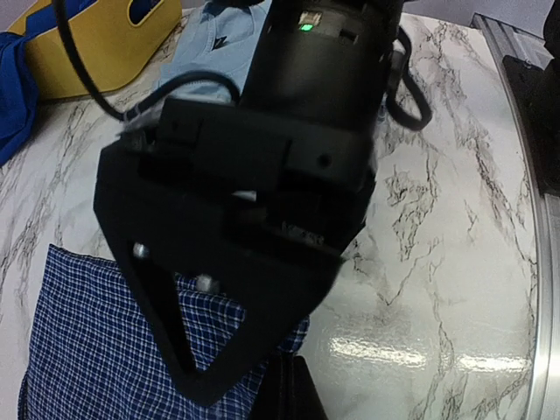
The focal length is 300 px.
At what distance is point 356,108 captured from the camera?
9.0 centimetres

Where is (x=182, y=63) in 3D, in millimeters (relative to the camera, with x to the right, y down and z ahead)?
(-110, -162, 273)

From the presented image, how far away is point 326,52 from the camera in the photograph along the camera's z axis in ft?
0.277

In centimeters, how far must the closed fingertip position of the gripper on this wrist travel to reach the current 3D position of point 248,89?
9.8

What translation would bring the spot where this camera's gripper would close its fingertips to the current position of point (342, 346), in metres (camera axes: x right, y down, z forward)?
(0.035, 0.029, 0.080)

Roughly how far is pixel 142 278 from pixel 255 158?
0.161 ft

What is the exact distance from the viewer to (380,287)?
0.185m

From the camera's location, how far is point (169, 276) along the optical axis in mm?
90

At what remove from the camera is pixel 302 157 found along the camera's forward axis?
68mm

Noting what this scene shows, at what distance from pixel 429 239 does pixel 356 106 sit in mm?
140

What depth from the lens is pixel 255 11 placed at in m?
0.284

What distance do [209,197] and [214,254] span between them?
1.3cm

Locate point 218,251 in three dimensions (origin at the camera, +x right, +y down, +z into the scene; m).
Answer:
(-0.015, 0.008, 0.063)

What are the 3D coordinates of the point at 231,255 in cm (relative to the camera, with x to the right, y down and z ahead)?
(-1.2, 0.8, 6.2)

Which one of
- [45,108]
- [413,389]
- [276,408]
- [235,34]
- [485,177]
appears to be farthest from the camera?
[45,108]

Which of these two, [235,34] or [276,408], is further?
[235,34]

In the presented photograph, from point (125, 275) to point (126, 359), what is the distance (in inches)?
5.75

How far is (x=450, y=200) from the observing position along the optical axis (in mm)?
203

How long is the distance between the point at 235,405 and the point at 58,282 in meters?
0.188

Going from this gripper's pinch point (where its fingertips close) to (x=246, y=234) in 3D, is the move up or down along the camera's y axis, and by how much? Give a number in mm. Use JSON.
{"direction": "up", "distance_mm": 49}

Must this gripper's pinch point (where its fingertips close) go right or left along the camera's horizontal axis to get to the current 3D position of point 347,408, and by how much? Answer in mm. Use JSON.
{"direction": "right", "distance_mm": 38}

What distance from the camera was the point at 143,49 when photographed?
28.6 centimetres

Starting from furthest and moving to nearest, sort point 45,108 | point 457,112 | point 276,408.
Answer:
point 45,108 → point 457,112 → point 276,408

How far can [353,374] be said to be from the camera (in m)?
0.164

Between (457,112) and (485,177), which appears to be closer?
(485,177)

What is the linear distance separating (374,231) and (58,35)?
34.1cm

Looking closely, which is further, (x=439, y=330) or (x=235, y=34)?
(x=235, y=34)
